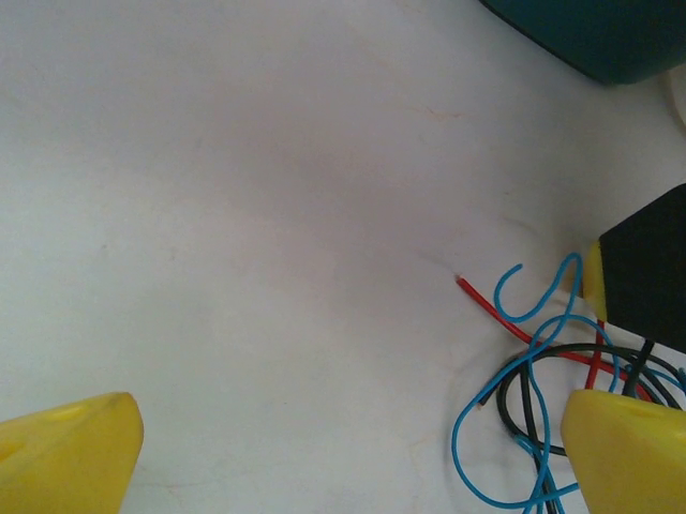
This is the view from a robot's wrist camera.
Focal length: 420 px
Query: Sideways adjustment for the teal bin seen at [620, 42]? Give it in millimetres. Number only. Positive means right.
Result: +129
Query: how far do I still have to push forward to be even with the teal bin
Give it in millimetres. Number only.
Result: 155
Query: How big a vertical shift, in the gripper's own frame, aims the gripper at the teal bin? Give it in millimetres. Number only. Count up as positive.
Result: +78
